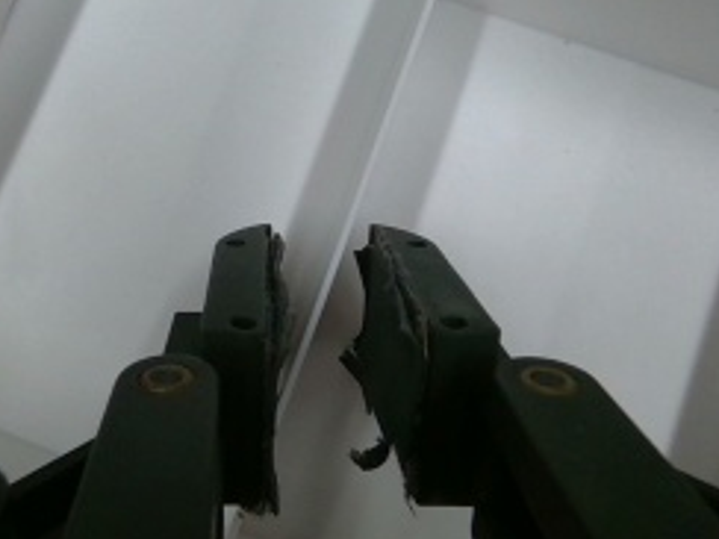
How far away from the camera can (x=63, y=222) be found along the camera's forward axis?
172mm

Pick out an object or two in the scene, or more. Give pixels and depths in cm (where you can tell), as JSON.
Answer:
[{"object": "thin white divider", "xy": [396, 75]}, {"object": "cross divider", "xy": [643, 22], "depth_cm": 17.5}]

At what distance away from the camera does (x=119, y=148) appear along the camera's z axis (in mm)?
175

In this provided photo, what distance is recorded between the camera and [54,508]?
0.202ft

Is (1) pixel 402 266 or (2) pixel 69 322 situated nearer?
(1) pixel 402 266

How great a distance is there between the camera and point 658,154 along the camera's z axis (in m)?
0.195

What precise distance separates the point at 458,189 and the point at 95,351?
112mm

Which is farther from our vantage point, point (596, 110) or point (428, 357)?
point (596, 110)

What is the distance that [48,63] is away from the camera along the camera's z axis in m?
0.172

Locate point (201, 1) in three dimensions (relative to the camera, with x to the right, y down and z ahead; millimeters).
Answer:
(-46, -78, 180)

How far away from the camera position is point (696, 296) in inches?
7.65

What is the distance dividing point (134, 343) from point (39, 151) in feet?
0.203

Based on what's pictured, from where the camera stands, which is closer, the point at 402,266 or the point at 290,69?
the point at 402,266

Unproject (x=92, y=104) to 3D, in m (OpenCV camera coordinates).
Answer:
(-0.077, -0.048, 0.174)

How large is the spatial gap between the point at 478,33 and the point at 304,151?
0.061 metres

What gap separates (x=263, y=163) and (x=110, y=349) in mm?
68

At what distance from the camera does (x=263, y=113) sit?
0.593 feet

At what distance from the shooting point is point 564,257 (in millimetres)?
190
